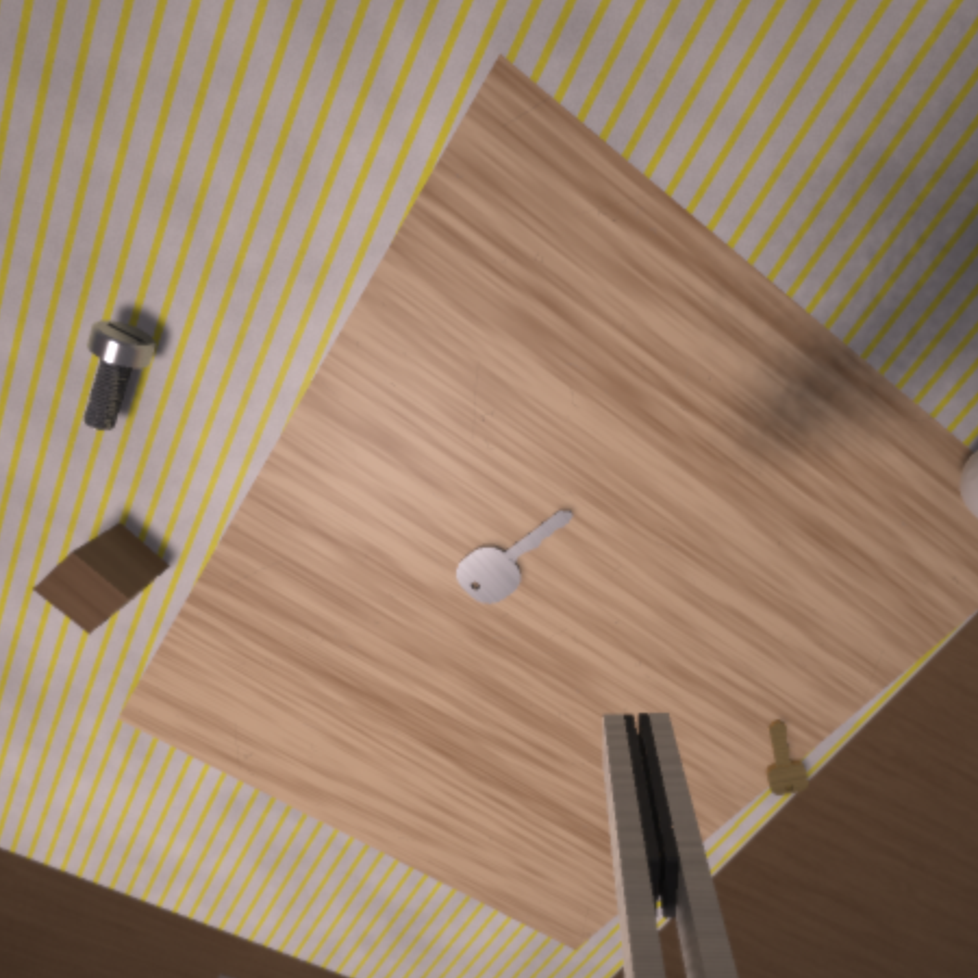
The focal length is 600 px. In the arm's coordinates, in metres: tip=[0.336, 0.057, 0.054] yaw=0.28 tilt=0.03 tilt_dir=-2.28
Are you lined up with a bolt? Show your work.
Bolt: at (114, 368)
Going straight down, the gripper lands at: (604, 515)
Error right in the image ≈ -0.176 m
Error up in the image ≈ 0.065 m
Image right, in the arm's axes = (cos(yaw), sin(yaw)) = (cos(0.28), sin(0.28)) = (0.961, 0.276)
Image up, in the arm's axes = (-sin(yaw), cos(yaw)) = (-0.276, 0.961)
Move = error right · image right + error up · image up = -0.176 · (0.961, 0.276) + 0.065 · (-0.276, 0.961) = (-0.187, 0.014) m
New position = tip + move = (0.336, 0.057) + (-0.187, 0.014) = (0.149, 0.071) m
Length of the move = √((-0.187)² + 0.014²) = 0.188 m
Lined up (within 0.02 m)? 0.188 ≥ 0.02, so no
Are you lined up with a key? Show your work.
Key: at (503, 563)
Going straight down, the gripper lands at: (604, 515)
Error right in the image ≈ -0.042 m
Error up in the image ≈ -0.020 m
Image right, in the arm's axes = (cos(yaw), sin(yaw)) = (cos(0.28), sin(0.28)) = (0.961, 0.276)
Image up, in the arm's axes = (-sin(yaw), cos(yaw)) = (-0.276, 0.961)
Move = error right · image right + error up · image up = -0.042 · (0.961, 0.276) + (-0.020) · (-0.276, 0.961) = (-0.035, -0.031) m
New position = tip + move = (0.336, 0.057) + (-0.035, -0.031) = (0.301, 0.026) m
Length of the move = √((-0.035)² + (-0.031)²) = 0.047 m
Lined up (within 0.02 m)? 0.047 ≥ 0.02, so no
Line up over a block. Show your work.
Block: at (101, 577)
Going straight down, the gripper lands at: (604, 515)
Error right in the image ≈ -0.194 m
Error up in the image ≈ -0.012 m
Image right, in the arm's axes = (cos(yaw), sin(yaw)) = (cos(0.28), sin(0.28)) = (0.961, 0.276)
Image up, in the arm's axes = (-sin(yaw), cos(yaw)) = (-0.276, 0.961)
Move = error right · image right + error up · image up = -0.194 · (0.961, 0.276) + (-0.012) · (-0.276, 0.961) = (-0.183, -0.065) m
New position = tip + move = (0.336, 0.057) + (-0.183, -0.065) = (0.153, -0.008) m
Length of the move = √((-0.183)² + (-0.065)²) = 0.194 m
Lined up before moving (within 0.02 m)? 0.194 ≥ 0.02, so no
